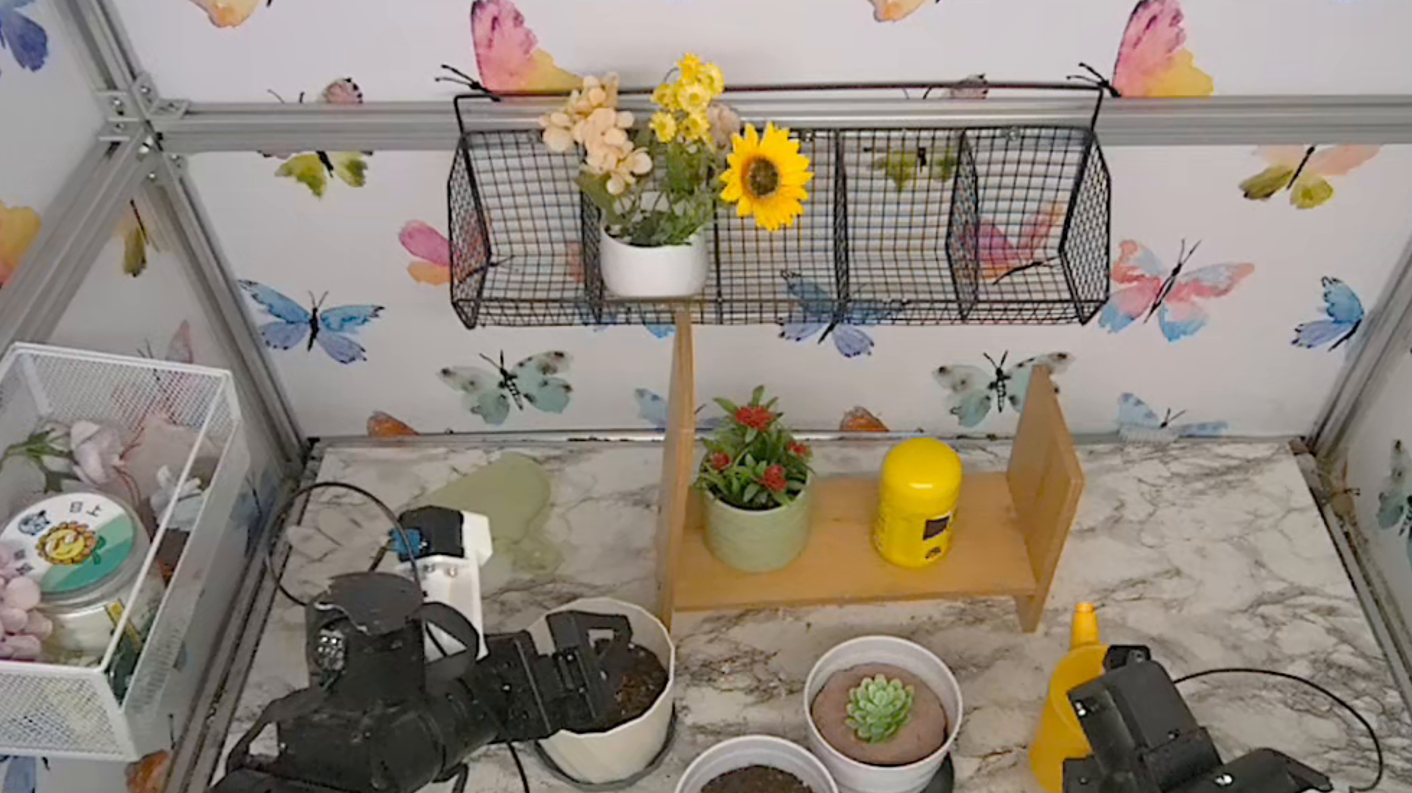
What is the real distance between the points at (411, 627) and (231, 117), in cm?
63.8
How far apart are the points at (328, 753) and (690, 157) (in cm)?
57.0
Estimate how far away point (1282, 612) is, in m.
1.088
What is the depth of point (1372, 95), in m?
0.959
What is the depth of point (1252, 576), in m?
1.118
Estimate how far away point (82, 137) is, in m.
0.916
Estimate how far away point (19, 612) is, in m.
0.626
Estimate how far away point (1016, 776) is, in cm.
97.3
